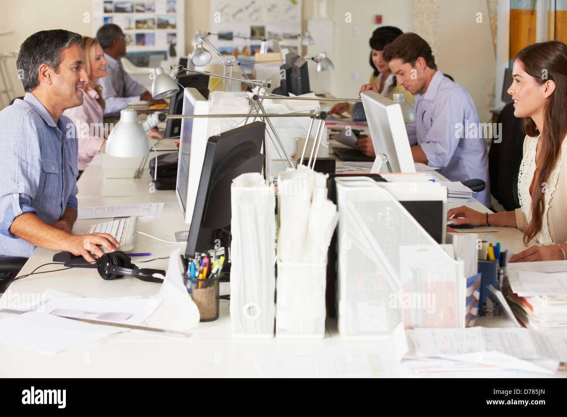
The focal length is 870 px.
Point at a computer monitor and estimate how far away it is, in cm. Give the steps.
Position in the image: (191, 150)
Endpoints: (185, 222), (196, 89)
Span in pixels = sqrt((196 - 185)**2 + (222 - 89)**2) = 133 px
True span ~ 33.8 cm
Distance = focal length * true span / span in pixels = 870 * 33.8 / 133 = 221.1 cm
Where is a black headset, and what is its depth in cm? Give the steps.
Position in the image: (124, 268)
Endpoints: (97, 261), (164, 275)
Span in pixels = sqrt((164 - 97)**2 + (275 - 261)**2) = 68 px
True span ~ 16.3 cm
Distance = focal length * true span / span in pixels = 870 * 16.3 / 68 = 208.5 cm
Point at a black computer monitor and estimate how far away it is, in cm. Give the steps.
Position in the image: (220, 180)
Endpoints: (190, 258), (249, 124)
Span in pixels = sqrt((249 - 190)**2 + (258 - 124)**2) = 146 px
True span ~ 31.8 cm
Distance = focal length * true span / span in pixels = 870 * 31.8 / 146 = 189.5 cm
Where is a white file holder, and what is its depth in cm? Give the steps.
Position in the image: (253, 258)
Endpoints: (251, 174), (253, 337)
Span in pixels = sqrt((253 - 251)**2 + (337 - 174)**2) = 163 px
True span ~ 32.3 cm
Distance = focal length * true span / span in pixels = 870 * 32.3 / 163 = 172.4 cm
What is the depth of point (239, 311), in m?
1.735
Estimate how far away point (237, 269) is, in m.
1.716
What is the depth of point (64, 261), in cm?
217.8
